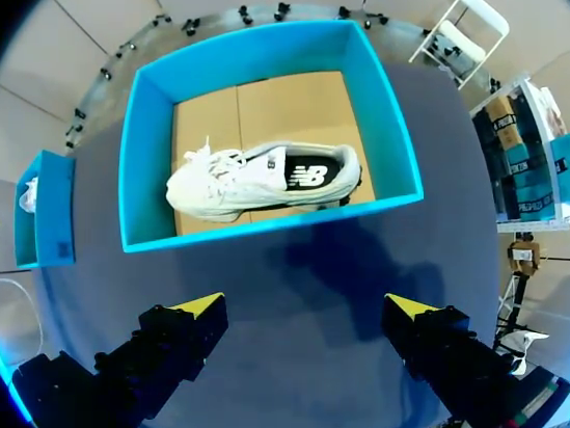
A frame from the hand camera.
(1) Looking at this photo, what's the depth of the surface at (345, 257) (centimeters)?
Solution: Around 34.3cm
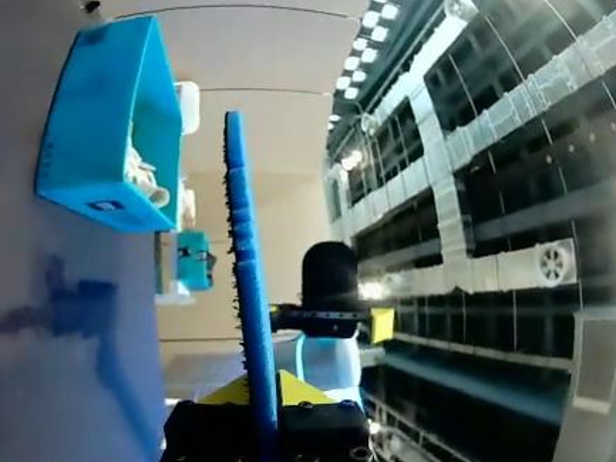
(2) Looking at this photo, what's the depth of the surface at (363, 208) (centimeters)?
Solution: Around 738.1cm
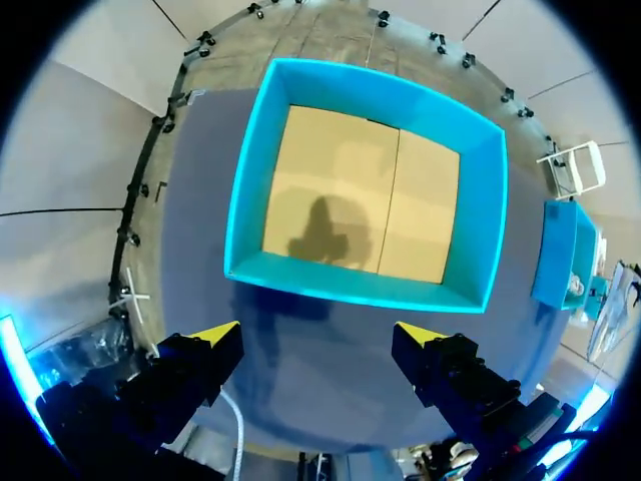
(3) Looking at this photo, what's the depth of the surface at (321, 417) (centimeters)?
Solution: Around 42.2cm
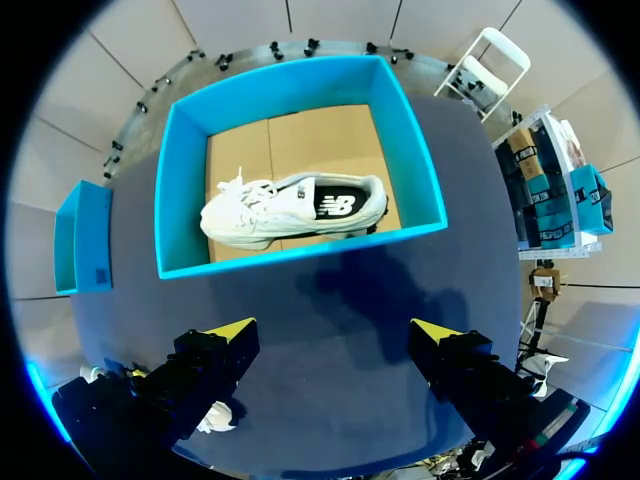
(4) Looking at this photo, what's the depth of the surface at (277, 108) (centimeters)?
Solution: Around 33.7cm
